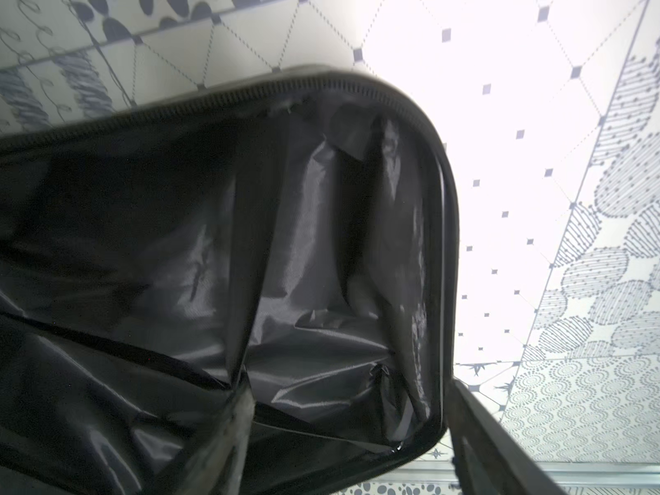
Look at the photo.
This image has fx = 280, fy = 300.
### How far into the scene is the spot at (563, 437), counting from the camera? Roughly is fine.
0.48 meters

### depth from camera for the spot at (518, 432)
Roughly is fine.
0.48 meters

### Please report the distance between the lens and the spot at (541, 216). Roughly is fine.
0.24 meters

### How far is the spot at (448, 206) to the spot at (614, 46)? Roughly is fine.
0.16 meters

### How far away from the viewer does the spot at (628, 311) sit? Roughly is fine.
0.30 meters

### quick q: the spot at (578, 333) farther from cam than the spot at (448, 206)? Yes or no?
yes

### I want to know how far the spot at (614, 46) is from the camera. Roughly is fine.
0.16 meters

